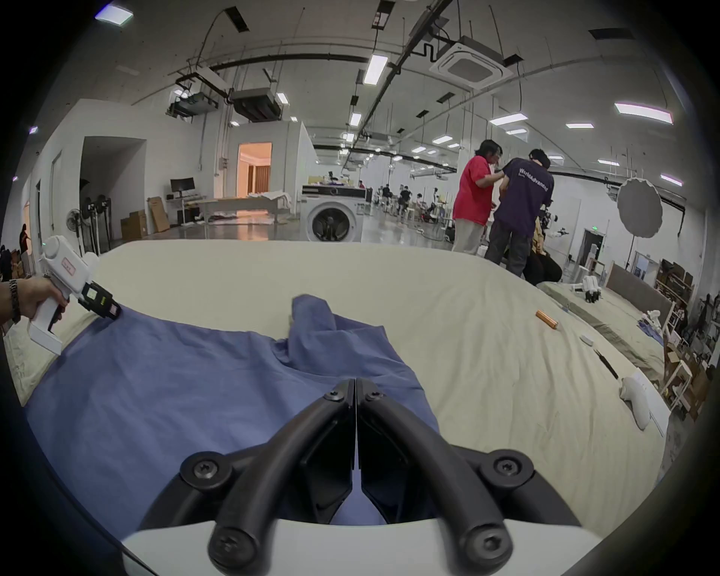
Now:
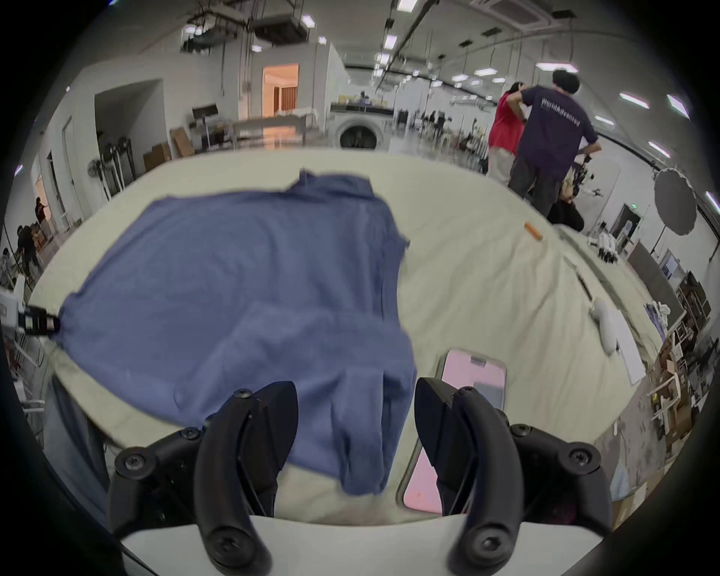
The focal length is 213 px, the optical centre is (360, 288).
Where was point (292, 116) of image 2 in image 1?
[265, 198]
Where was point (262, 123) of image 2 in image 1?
[236, 204]
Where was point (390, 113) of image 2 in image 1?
[362, 195]
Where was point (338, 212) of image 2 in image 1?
[336, 374]
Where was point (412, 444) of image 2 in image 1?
out of view
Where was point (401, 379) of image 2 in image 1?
out of view
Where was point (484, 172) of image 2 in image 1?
[452, 242]
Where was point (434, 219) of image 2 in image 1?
[460, 353]
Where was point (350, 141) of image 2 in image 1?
[321, 225]
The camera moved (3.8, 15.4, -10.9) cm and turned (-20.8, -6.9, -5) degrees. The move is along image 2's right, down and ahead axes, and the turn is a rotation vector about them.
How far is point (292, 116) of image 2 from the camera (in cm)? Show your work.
Same point in image 1: (265, 198)
Lens distortion: too large to triangulate
Estimated depth: about 141.3 cm
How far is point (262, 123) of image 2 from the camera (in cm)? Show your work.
Same point in image 1: (236, 204)
Lens distortion: too large to triangulate
Estimated depth: about 143.2 cm
